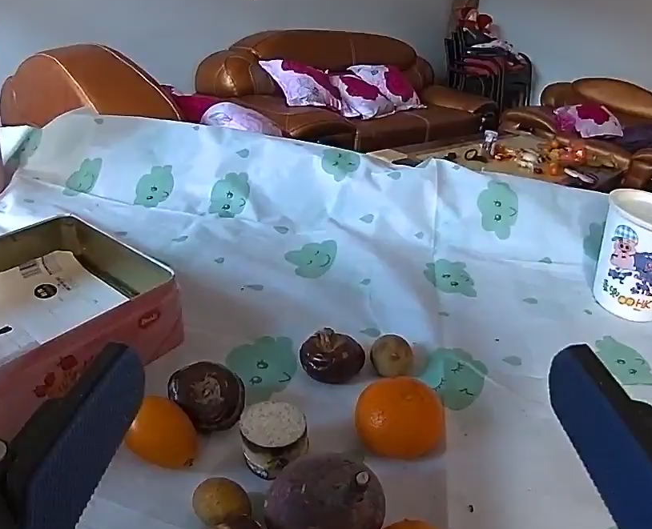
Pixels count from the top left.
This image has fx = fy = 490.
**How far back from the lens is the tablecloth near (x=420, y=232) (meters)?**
~0.490 m

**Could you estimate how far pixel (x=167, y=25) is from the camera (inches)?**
~98.1 in

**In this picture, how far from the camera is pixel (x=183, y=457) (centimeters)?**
~22.1 cm

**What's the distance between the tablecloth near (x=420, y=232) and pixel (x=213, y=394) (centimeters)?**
~30.3 cm

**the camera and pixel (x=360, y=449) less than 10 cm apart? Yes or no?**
no

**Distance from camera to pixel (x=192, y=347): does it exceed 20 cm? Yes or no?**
yes

